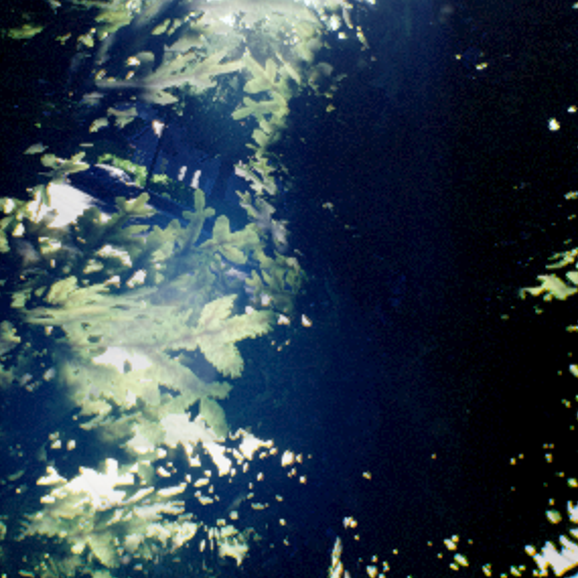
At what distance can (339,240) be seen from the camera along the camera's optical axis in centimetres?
659

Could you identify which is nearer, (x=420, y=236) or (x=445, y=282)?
(x=420, y=236)

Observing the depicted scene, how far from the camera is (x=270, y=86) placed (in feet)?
24.7

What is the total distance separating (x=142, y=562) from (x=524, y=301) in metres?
4.48

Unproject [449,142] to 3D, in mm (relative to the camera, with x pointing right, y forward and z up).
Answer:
(1551, 6383, 1464)

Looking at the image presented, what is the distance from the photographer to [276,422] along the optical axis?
5844mm

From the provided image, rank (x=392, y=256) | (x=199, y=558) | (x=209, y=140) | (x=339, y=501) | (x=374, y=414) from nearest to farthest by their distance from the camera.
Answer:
(x=374, y=414) < (x=199, y=558) < (x=392, y=256) < (x=339, y=501) < (x=209, y=140)

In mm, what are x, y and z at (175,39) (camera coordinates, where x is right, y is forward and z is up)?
(-456, 2444, 1005)

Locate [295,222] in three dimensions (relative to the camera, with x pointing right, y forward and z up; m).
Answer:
(0.05, 6.83, 0.74)

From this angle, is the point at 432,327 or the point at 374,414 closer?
the point at 374,414

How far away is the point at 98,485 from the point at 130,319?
5.63m

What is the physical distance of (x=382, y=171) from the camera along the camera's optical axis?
222 inches

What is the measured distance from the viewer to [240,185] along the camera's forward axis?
4756 cm

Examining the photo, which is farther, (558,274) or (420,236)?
(558,274)

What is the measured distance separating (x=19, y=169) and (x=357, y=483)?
14.6 ft

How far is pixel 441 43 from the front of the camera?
6337mm

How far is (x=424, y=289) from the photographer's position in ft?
23.5

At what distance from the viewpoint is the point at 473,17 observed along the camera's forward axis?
265 inches

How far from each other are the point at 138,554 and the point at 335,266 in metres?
3.54

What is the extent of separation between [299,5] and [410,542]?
3934 mm

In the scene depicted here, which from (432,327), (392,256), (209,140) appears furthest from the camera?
(209,140)

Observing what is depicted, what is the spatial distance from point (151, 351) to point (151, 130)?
54915 millimetres

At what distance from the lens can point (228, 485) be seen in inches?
259
